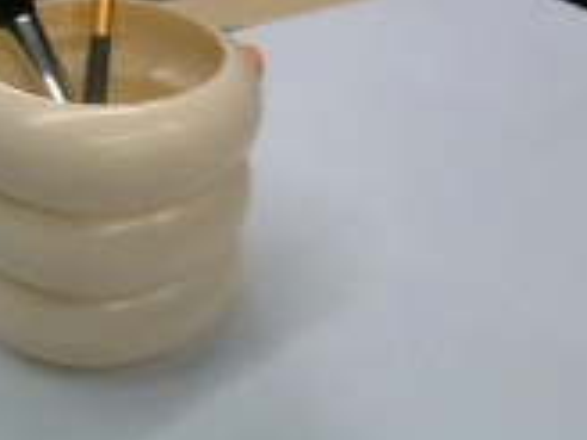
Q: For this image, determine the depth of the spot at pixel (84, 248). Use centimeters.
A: Roughly 22.4 centimeters.
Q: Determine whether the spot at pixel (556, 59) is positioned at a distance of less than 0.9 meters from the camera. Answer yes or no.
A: Yes.
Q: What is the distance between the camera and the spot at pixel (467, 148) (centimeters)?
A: 41.3 centimeters, roughly.
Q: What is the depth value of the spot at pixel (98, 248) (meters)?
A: The spot at pixel (98, 248) sits about 0.225 meters away.
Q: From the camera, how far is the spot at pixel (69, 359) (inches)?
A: Around 9.8 inches.
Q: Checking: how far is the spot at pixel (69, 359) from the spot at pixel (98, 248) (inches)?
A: Somewhere around 1.9 inches.
